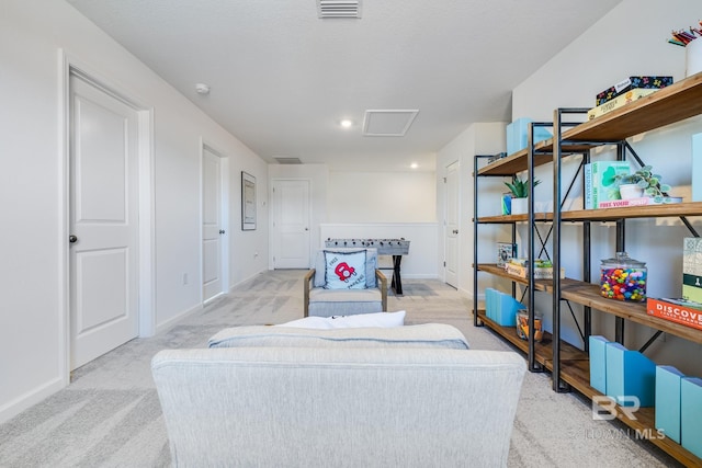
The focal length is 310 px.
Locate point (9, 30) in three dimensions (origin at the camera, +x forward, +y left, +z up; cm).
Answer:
(157, 173, 104)

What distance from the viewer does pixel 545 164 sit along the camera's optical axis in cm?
260

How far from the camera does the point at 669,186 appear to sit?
150 cm

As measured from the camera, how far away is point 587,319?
206 cm

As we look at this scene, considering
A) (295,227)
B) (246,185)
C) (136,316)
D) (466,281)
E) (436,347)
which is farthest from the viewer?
(295,227)

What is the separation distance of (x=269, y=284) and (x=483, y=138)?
150 inches

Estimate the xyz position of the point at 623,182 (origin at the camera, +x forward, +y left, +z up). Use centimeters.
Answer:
(154, -136, 26)

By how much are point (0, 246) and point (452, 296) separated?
13.8 ft

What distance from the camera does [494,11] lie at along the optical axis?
194 cm

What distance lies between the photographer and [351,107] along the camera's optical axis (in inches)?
138

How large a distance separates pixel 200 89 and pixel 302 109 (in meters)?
1.05

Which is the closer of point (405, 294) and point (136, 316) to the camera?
point (136, 316)

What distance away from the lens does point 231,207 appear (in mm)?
4508

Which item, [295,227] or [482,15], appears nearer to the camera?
[482,15]

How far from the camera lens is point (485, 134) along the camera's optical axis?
4004 millimetres

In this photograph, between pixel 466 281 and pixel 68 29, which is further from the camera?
pixel 466 281

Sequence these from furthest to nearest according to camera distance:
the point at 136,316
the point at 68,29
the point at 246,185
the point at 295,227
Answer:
1. the point at 295,227
2. the point at 246,185
3. the point at 136,316
4. the point at 68,29

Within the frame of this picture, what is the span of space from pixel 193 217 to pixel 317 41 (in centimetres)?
226

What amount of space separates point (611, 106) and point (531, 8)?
87 cm

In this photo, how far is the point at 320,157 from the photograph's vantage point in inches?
238

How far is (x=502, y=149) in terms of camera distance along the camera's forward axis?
4004 millimetres

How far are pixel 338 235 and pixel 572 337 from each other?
4.15m

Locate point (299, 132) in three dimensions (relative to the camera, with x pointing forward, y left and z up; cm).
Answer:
(441, 73, 146)
